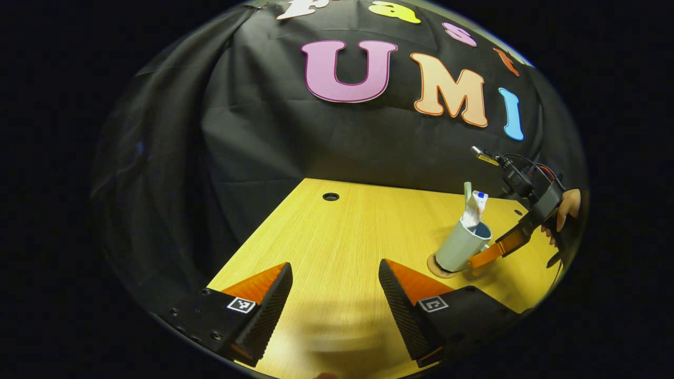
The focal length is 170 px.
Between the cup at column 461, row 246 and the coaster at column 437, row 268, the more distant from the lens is the coaster.
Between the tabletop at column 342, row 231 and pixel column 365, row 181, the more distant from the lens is pixel column 365, row 181.
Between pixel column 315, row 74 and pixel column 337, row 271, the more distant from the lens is pixel column 315, row 74.
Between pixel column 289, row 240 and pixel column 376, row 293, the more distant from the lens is pixel column 289, row 240.
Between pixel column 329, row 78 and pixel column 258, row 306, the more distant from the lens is pixel column 329, row 78.
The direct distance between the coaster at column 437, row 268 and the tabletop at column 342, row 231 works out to 22.4 centimetres.
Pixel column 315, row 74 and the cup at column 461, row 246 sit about 64.1 centimetres from each other.
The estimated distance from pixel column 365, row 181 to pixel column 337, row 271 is 42.7 centimetres.
